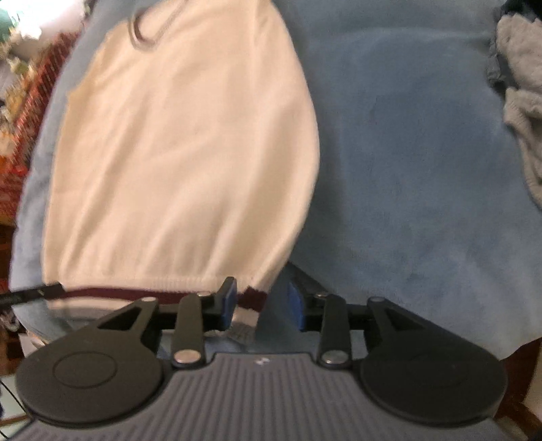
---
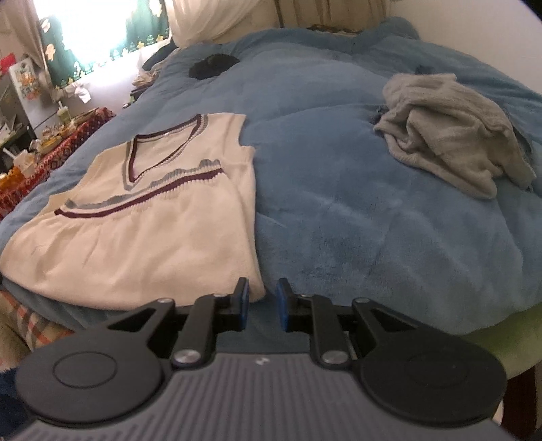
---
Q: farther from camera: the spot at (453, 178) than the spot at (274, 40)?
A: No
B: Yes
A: A
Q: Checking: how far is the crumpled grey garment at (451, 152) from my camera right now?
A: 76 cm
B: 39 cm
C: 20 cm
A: C
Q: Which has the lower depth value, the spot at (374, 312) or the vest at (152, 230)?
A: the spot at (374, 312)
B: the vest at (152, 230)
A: A
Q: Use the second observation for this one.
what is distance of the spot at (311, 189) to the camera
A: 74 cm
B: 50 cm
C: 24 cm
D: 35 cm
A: C
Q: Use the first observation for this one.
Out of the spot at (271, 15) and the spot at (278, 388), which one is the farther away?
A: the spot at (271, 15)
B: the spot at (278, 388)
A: A
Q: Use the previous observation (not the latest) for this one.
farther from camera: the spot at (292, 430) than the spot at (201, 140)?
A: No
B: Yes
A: A
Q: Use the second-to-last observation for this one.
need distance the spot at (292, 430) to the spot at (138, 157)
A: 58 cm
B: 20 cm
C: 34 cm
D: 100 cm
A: C
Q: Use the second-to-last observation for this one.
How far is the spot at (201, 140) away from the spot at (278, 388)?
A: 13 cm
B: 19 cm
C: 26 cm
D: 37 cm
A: C
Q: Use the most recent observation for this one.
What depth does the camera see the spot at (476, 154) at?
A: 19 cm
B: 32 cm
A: A
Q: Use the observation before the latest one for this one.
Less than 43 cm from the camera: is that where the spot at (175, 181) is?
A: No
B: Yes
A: B
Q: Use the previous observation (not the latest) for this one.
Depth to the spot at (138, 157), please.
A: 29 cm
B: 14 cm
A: A
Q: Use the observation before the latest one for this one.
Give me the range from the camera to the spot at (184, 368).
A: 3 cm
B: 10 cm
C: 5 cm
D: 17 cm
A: C
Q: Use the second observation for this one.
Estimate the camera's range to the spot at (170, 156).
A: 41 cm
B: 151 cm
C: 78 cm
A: A
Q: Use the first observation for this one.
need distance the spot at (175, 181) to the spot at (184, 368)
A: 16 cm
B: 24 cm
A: B
